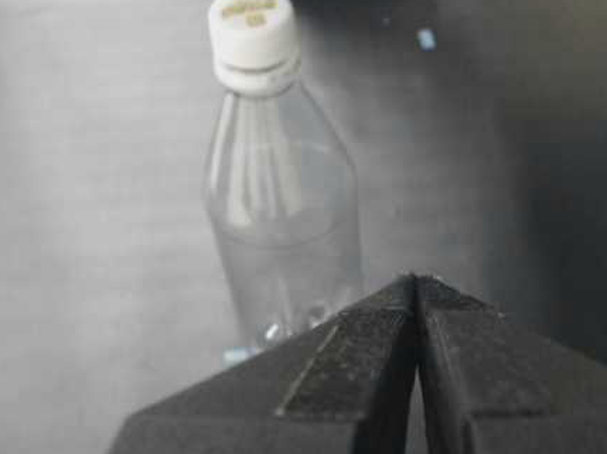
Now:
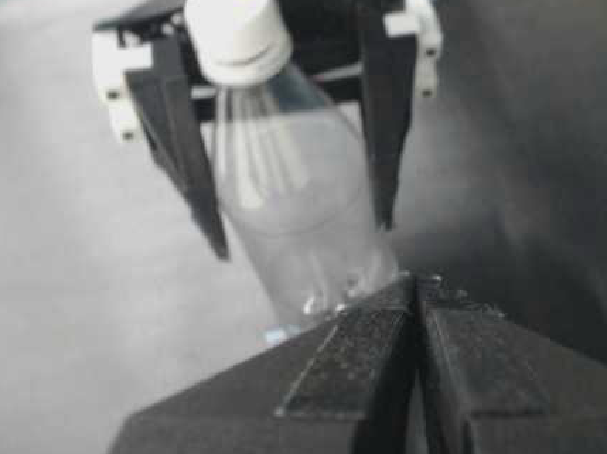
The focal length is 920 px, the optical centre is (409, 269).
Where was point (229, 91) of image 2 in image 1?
[235, 98]
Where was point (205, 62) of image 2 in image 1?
[217, 66]
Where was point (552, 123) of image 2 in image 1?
[534, 182]
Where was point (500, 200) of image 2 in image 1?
[475, 248]
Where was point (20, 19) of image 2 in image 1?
[15, 1]
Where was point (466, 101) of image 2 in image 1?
[452, 148]
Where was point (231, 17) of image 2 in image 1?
[251, 25]
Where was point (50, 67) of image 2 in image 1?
[39, 52]
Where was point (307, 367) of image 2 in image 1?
on the gripper
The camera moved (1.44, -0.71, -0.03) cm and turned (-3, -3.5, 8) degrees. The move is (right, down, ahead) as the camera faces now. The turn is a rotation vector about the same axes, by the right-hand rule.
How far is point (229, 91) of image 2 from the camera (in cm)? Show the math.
Match in image 1: (235, 98)
Lens distortion: small
With the camera's turn undone = (235, 98) rotated by (3, 3.5, -8) degrees = (266, 72)
Parallax in x = 266 - 229 = 37 px
Pixels from centre = 266 - 409 = -143 px
Depth = (focal length · move right - pixels from centre · move ahead) / parallax = (920 · 1.44 - (-143) · (-0.03)) / 37 = (1324.8 - 4.29) / 37 = 1320.51 / 37 = 35.7 cm
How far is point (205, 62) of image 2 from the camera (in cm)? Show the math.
Match in image 1: (217, 66)
Lens distortion: small
With the camera's turn undone = (217, 66) rotated by (3, 3.5, -8) degrees = (243, 43)
Parallax in x = 243 - 205 = 38 px
Pixels from centre = 243 - 409 = -166 px
Depth = (focal length · move right - pixels from centre · move ahead) / parallax = (920 · 1.44 - (-166) · (-0.03)) / 38 = (1324.8 - 4.98) / 38 = 1319.82 / 38 = 34.7 cm
